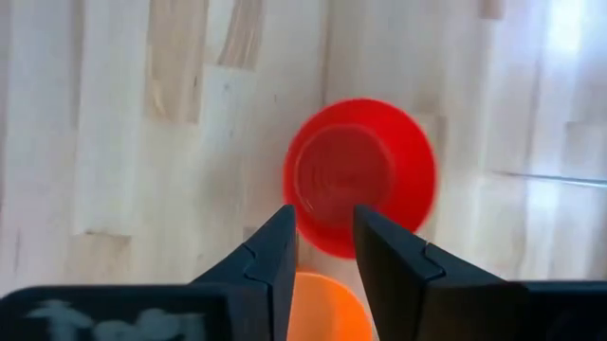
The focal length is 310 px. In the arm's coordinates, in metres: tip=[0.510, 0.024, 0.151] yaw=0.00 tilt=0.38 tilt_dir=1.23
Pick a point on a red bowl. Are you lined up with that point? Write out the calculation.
Red bowl: at (358, 161)
Going straight down, the gripper lands at: (291, 191)
Offset right in the picture ~ 0.059 m
Offset up in the picture ~ 0.025 m
Picture right, in the arm's axes = (cos(yaw), sin(yaw)) = (cos(0.00), sin(0.00)) = (1.000, 0.000)
Picture up, in the arm's axes = (-sin(yaw), cos(yaw)) = (0.000, 1.000)
Move = offset right * picture right + offset up * picture up = 0.059 * (1.000, 0.000) + 0.025 * (0.000, 1.000) = (0.059, 0.025) m
New position = tip + move = (0.510, 0.024) + (0.059, 0.025) = (0.569, 0.049) m
Distance to move = sqrt(0.059**2 + 0.025**2) = 0.064 m
Lined up (within 0.02 m)? 0.064 >= 0.02, so no
